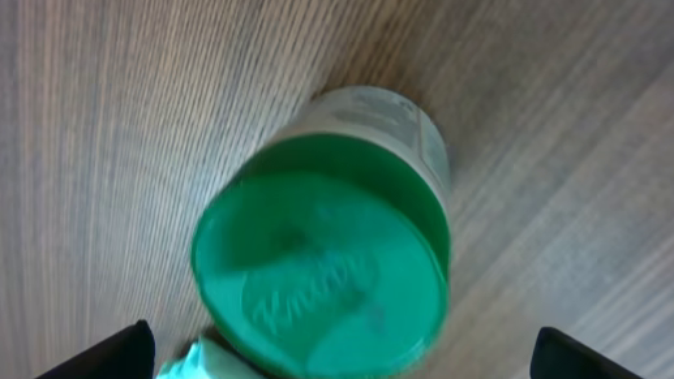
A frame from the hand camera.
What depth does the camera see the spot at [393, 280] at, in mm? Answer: ~99 mm
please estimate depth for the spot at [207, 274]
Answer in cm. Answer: ~11.0 cm
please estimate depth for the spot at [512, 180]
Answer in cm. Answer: ~16.7 cm
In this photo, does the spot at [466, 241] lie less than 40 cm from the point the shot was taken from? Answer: yep
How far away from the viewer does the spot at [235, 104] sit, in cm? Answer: ~18.1 cm
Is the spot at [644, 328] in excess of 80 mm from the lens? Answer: yep
